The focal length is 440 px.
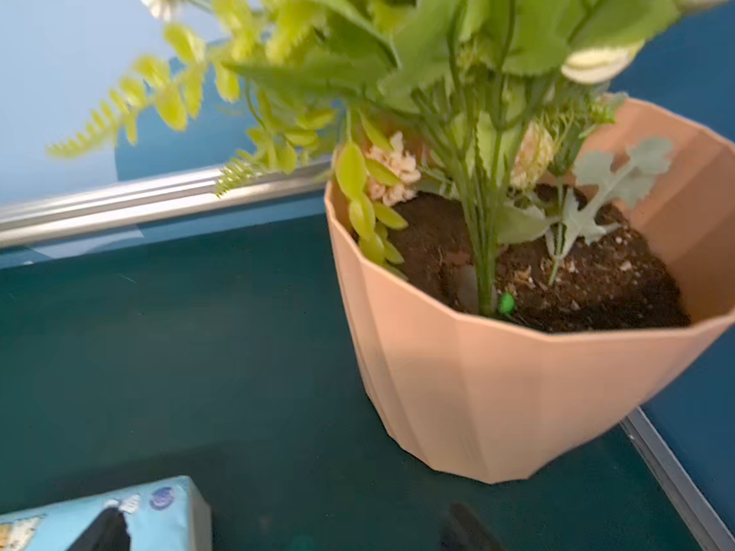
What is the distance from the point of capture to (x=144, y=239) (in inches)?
18.89

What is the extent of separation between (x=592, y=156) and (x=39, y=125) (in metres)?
0.45

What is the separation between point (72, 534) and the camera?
21.6 cm

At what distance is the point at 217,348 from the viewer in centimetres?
38.7

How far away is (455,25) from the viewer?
14.7cm

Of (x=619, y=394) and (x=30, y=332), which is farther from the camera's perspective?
(x=30, y=332)

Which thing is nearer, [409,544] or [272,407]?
[409,544]

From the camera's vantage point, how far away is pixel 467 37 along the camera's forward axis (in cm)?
15.3

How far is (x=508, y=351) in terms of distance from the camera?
0.19 meters

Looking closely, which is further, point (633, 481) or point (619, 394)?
point (633, 481)

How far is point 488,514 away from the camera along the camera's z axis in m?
0.31

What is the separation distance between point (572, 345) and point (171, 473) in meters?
0.28

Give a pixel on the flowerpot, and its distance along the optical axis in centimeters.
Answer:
(490, 392), 21.8 centimeters

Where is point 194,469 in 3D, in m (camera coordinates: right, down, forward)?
(-0.132, 0.139, 0.307)

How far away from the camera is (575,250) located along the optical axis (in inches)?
11.87

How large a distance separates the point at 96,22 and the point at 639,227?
42.6 cm

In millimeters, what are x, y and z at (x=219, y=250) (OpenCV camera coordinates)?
(-173, -27, 480)

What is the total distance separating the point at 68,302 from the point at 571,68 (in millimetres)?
470
